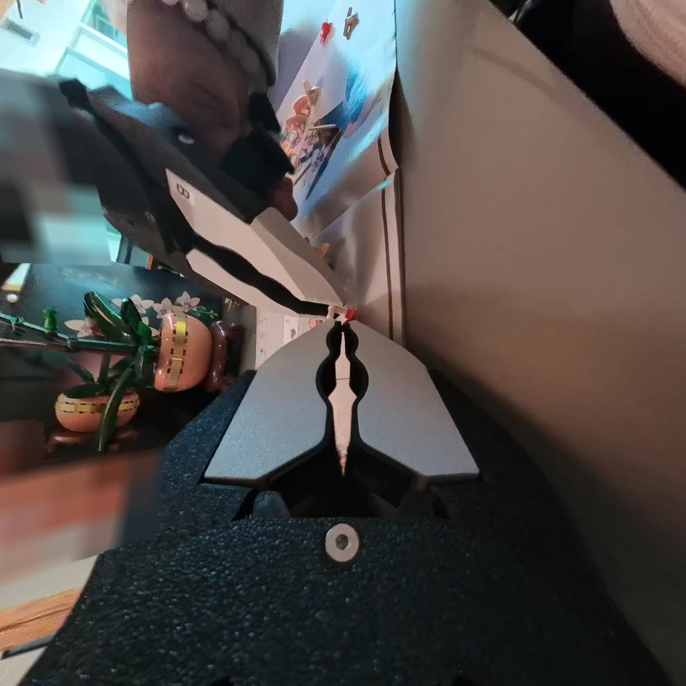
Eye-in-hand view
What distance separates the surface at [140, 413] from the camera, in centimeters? 30.0 centimeters.
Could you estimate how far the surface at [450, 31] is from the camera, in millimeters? 126 millimeters.
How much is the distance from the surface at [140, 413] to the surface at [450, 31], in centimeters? 37.5 centimeters.
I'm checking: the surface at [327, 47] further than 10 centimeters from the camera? Yep.
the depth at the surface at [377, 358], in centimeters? 10.0 centimeters.
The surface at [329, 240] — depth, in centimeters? 18.3 centimeters.
